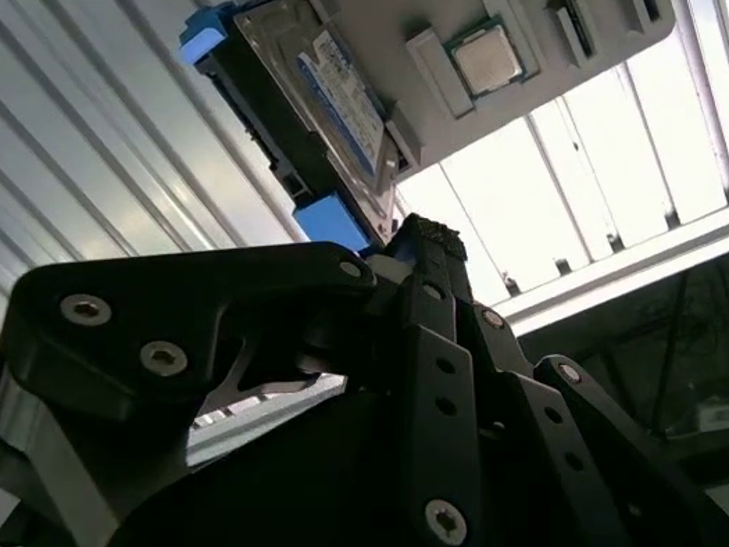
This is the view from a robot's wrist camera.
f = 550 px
| the disk depth from viewpoint | 22.9 cm |
| the surface at [115, 249] distance from the surface at [424, 240] | 34.5 cm |
| Euclidean distance the surface at [588, 367] to the surface at [646, 310] | 21.4 cm |
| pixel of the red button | no red button in view |
